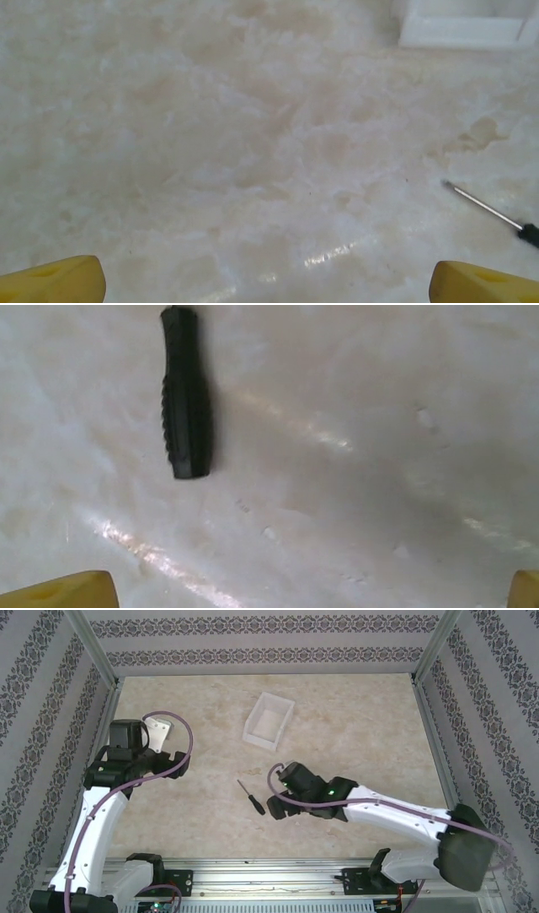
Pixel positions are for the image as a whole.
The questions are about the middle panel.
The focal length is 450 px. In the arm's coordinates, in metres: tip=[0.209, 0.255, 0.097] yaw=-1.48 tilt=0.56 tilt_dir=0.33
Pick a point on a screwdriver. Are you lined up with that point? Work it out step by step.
Screwdriver: pixel (183, 380)
Spot straight below the gripper: (345, 529)
Error right in the picture ≈ -0.068 m
Error up in the picture ≈ 0.063 m
Picture right, in the arm's axes = (cos(yaw), sin(yaw)) = (cos(-1.48), sin(-1.48)) = (0.091, -0.996)
Picture up, in the arm's axes = (-sin(yaw), cos(yaw)) = (0.996, 0.091)
Move = error right × picture right + error up × picture up = -0.068 × (0.091, -0.996) + 0.063 × (0.996, 0.091) = (0.057, 0.073) m
Target = tip + move = (0.209, 0.255) + (0.057, 0.073) = (0.266, 0.328) m
Length of the move = √(0.057² + 0.073²) = 0.093 m
Lined up (within 0.02 m)? 0.093 ≥ 0.02, so no
